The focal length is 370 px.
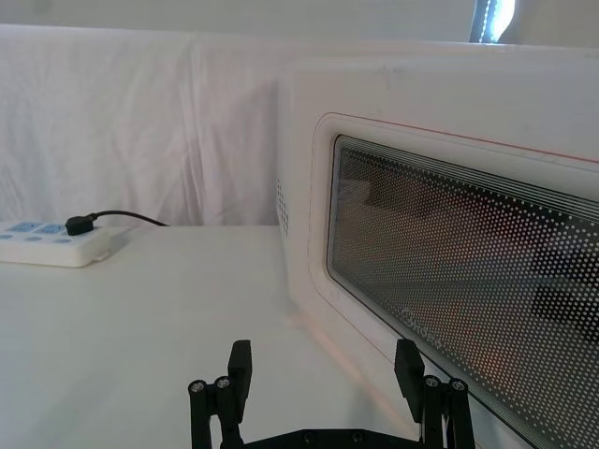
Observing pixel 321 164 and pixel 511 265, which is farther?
pixel 321 164

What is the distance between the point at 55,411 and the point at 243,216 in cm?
45.6

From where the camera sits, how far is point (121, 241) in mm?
559

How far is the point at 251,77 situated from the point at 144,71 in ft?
0.555

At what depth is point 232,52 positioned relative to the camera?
0.594m

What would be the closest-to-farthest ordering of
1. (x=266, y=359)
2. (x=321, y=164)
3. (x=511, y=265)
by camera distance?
(x=511, y=265) → (x=321, y=164) → (x=266, y=359)

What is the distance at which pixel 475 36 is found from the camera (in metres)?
0.840

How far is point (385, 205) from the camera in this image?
0.239 meters

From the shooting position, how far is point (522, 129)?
15.3cm

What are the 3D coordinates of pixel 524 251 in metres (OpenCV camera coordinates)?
(0.097, 0.012, 0.161)

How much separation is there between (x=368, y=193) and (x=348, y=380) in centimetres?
16.1

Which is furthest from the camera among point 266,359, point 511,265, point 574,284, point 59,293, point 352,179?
point 59,293

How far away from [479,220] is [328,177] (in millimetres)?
135

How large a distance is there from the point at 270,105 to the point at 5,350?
0.484 m

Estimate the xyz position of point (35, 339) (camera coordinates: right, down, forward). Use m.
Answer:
(-0.253, 0.109, 0.348)

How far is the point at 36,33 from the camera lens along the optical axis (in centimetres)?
55.8

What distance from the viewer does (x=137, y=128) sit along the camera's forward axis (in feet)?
2.022

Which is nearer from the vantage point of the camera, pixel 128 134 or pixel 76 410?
pixel 76 410

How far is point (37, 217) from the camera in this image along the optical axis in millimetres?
652

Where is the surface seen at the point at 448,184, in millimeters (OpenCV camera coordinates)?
(76, -21, 192)

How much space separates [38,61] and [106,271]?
36.4 centimetres

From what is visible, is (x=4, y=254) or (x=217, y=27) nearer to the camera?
(x=4, y=254)

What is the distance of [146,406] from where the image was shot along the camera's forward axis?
27.8 cm
